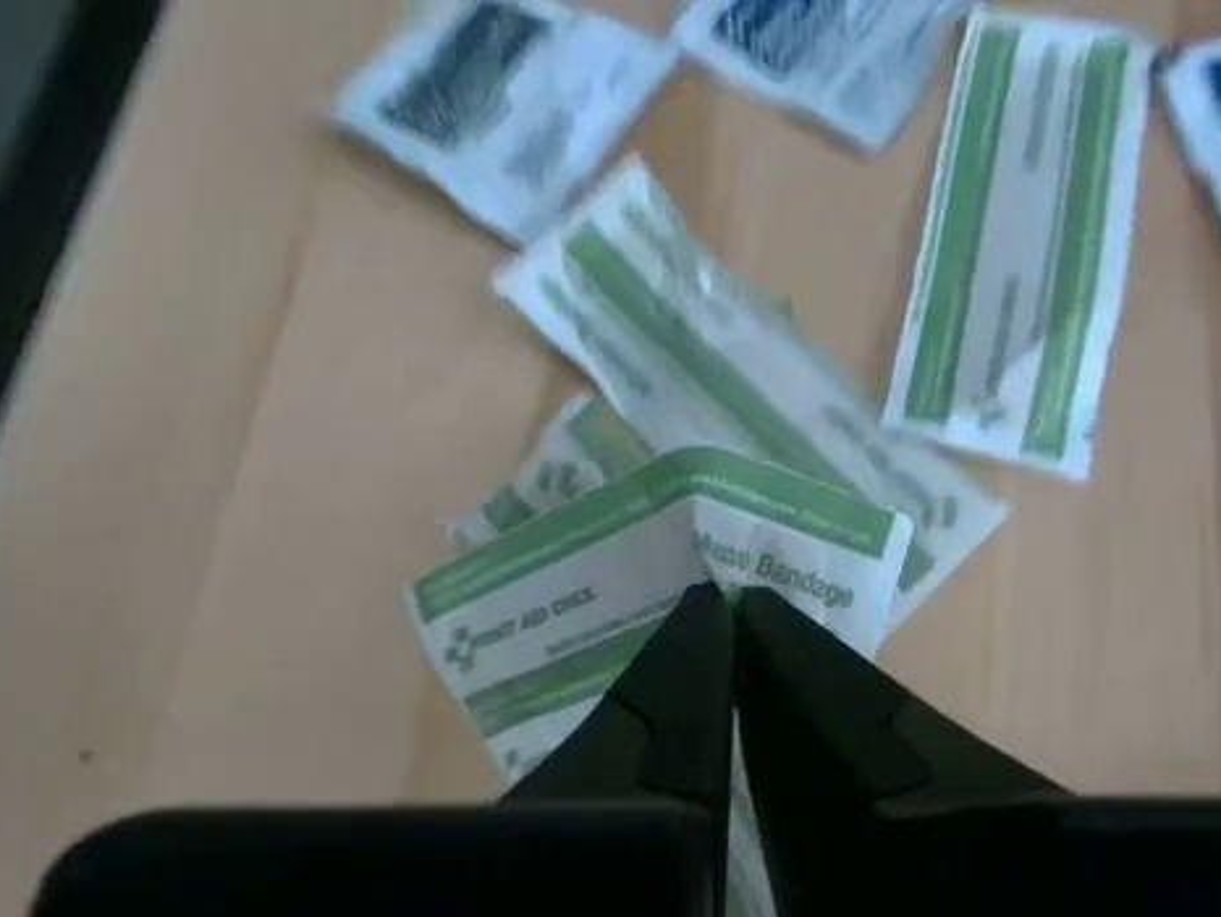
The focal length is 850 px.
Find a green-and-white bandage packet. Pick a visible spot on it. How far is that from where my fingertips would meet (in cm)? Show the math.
Where the fingertips would meet: pixel (742, 613), depth ≈ 10.9 cm
Green-and-white bandage packet: pixel (1020, 279), depth ≈ 14.7 cm
Forward = object depth - fingertip depth = 14.7 - 10.9 = 3.8 cm
Right of the fingertips ≈ 5.2 cm
Down from the fingertips ≈ -5.2 cm
Distance = √(forward² + right² + down²) = √(3.8² + 5.2² + (-5.2)²) = 8.3 cm
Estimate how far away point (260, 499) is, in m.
0.148
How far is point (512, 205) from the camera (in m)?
0.160
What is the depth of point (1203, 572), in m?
0.130
